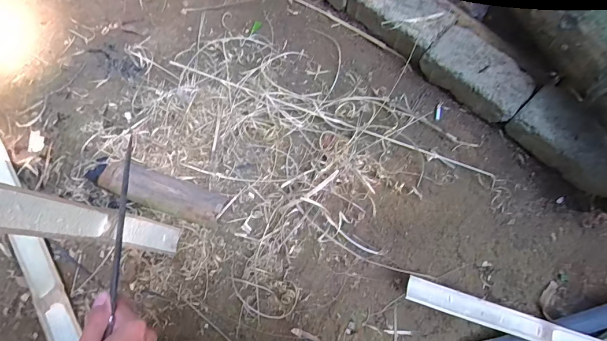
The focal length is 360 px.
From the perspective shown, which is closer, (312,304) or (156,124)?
(312,304)

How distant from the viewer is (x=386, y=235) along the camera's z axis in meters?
0.634

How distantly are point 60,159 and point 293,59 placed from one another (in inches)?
19.66

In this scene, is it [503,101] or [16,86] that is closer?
[503,101]

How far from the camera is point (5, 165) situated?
26.05 inches

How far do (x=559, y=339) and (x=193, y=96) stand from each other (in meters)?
0.720

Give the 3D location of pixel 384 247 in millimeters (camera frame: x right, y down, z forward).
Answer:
(143, 137, 626)

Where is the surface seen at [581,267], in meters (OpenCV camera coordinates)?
(0.479, 0.168, 0.608)

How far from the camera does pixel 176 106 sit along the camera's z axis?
27.38 inches

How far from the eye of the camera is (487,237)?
62.8 cm

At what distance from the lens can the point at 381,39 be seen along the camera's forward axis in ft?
2.564

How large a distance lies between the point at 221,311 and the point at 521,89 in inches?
26.07

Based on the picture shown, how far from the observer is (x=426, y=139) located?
695mm

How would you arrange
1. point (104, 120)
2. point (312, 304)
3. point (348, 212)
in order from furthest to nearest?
point (104, 120), point (348, 212), point (312, 304)

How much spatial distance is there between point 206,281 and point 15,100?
549mm

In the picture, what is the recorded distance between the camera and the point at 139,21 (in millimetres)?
821

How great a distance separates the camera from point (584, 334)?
54.6 centimetres

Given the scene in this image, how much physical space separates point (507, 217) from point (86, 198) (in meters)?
0.760

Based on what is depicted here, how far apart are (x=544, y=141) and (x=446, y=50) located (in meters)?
0.246

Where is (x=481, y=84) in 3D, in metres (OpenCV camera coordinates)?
(0.331, -0.160, 0.660)

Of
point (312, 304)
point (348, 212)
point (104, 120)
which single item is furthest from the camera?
point (104, 120)

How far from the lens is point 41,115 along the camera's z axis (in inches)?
28.18

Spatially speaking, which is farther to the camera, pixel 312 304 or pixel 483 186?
pixel 483 186
